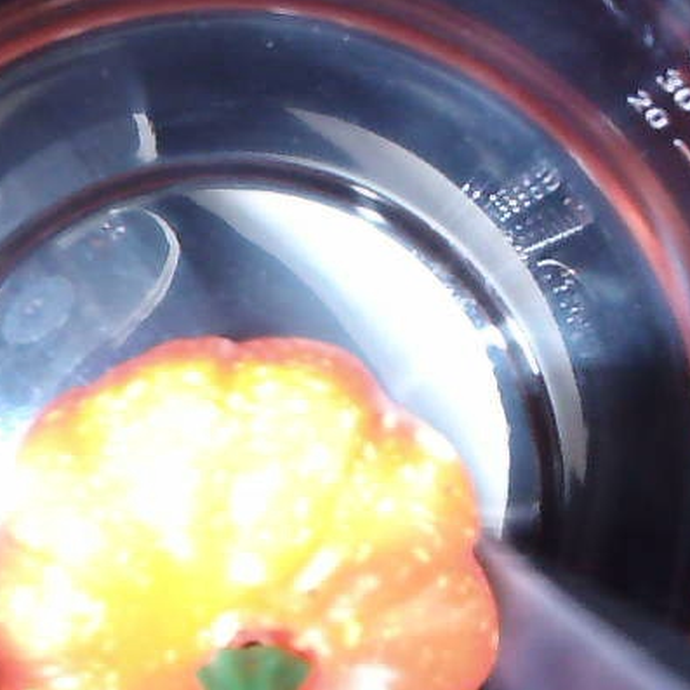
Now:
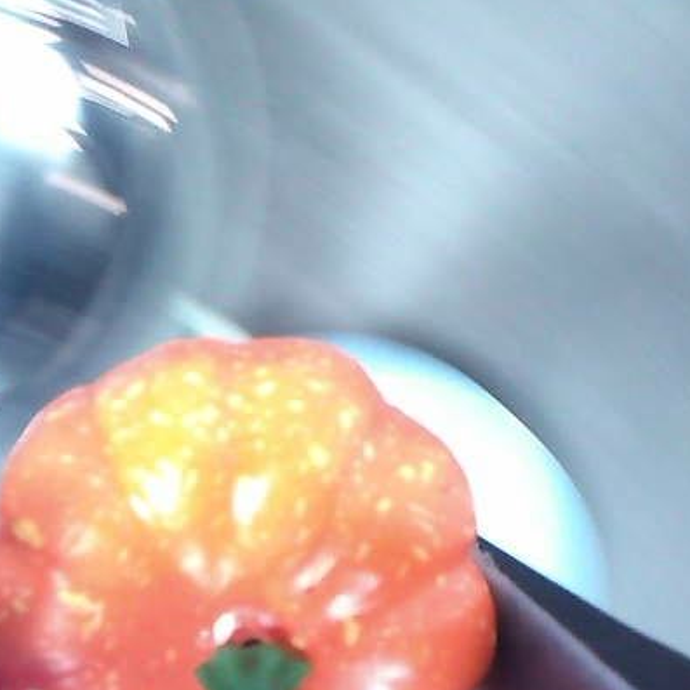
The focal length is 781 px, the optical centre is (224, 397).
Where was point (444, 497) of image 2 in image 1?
moved
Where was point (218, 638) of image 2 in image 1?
moved
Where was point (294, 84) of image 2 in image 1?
out of view
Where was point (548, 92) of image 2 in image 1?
out of view
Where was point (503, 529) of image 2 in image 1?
out of view
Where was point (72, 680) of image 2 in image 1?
moved
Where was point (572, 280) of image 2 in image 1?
out of view
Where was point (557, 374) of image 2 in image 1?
out of view
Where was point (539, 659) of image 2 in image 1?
on the gripper
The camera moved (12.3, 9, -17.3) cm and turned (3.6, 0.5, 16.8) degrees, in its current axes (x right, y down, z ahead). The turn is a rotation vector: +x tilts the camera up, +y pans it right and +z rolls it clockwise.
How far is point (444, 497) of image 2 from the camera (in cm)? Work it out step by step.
In image 1: it moved, so can't triangulate
Depth by eye: about 10.1 cm
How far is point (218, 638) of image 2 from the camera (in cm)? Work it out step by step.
In image 1: it moved, so can't triangulate
Depth by eye: about 9.0 cm
